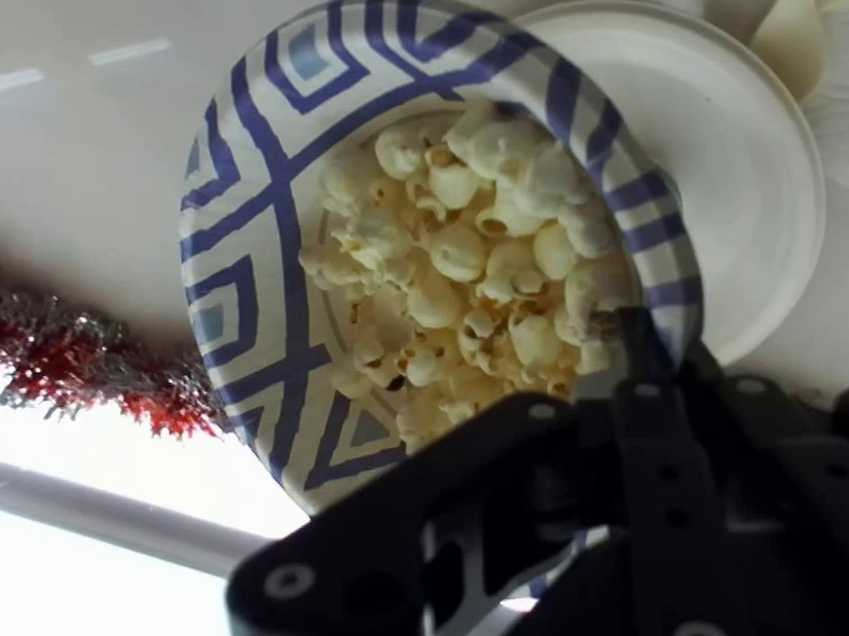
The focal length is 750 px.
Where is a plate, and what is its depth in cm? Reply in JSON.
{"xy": [750, 174], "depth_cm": 38.8}
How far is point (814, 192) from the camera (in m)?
0.371
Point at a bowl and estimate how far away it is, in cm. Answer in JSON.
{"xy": [242, 307], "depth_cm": 21.9}
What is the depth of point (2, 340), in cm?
57.4
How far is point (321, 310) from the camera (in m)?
0.230
